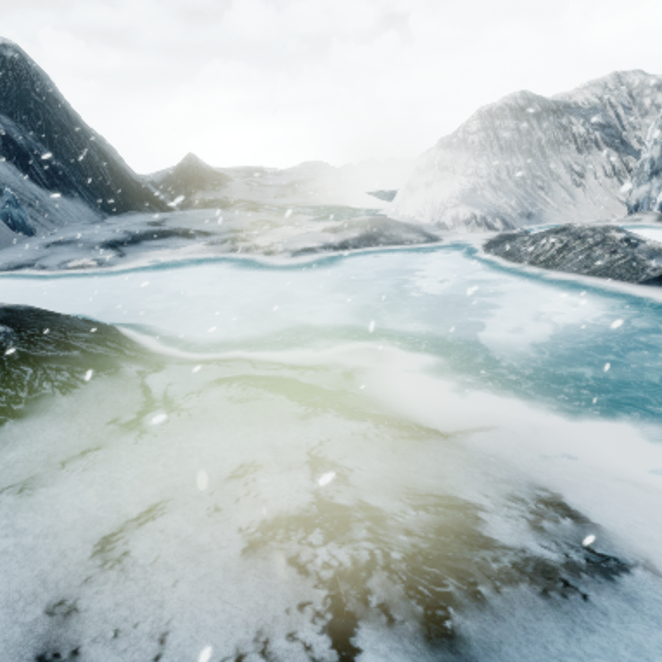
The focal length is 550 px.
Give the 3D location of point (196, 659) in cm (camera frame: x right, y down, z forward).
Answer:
(-69, 162, 296)

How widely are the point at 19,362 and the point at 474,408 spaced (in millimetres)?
5441

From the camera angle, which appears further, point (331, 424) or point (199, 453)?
point (331, 424)

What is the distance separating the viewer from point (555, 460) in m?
5.42

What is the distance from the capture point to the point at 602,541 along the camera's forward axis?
430 centimetres

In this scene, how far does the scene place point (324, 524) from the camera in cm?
392

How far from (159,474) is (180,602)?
1.62m

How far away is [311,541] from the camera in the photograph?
12.3 ft

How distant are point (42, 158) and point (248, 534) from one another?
28365 millimetres

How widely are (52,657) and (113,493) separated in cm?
158

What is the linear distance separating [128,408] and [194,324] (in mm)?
4799

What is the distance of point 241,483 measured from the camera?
4515 millimetres

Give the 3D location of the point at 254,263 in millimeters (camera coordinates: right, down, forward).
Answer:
(-2265, -2016, 15912)

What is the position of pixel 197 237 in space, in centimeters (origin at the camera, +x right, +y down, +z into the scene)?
(-512, -360, 2042)

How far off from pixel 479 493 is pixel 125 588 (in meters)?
2.68

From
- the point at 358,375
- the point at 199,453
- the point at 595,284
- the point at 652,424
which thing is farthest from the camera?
the point at 595,284

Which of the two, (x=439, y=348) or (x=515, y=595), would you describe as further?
(x=439, y=348)

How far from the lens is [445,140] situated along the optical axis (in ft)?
77.1

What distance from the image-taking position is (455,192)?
21267 mm

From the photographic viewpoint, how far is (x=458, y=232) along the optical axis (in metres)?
19.2

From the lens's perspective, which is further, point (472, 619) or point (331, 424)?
point (331, 424)

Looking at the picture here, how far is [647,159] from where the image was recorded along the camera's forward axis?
71.9 feet

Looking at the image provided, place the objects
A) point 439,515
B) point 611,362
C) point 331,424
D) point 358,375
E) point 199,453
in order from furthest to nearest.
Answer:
point 611,362, point 358,375, point 331,424, point 199,453, point 439,515
